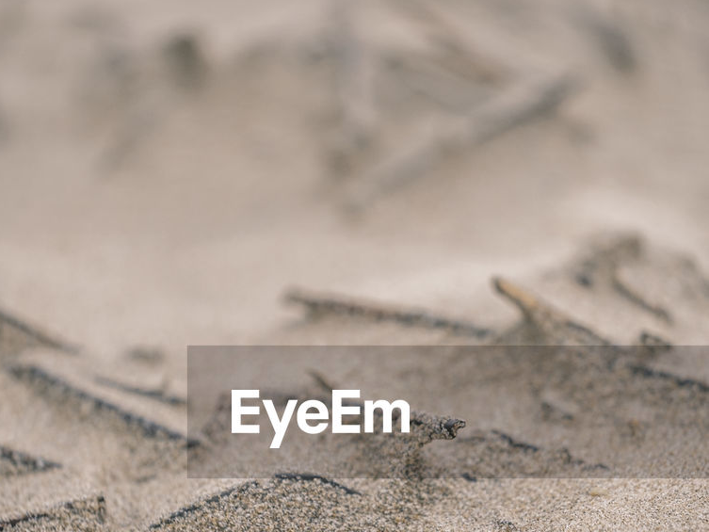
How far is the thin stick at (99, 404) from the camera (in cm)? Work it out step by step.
Edge pixels: (10, 364), (183, 444)
True size ≈ 6.1 cm
Apparent size = sqrt((183 - 10)^2 + (444 - 364)^2) = 191 px
Focal length ≈ 1750 px
Distance = focal length * true size / apparent size = 1750 * 6.1 / 191 = 55.9 cm
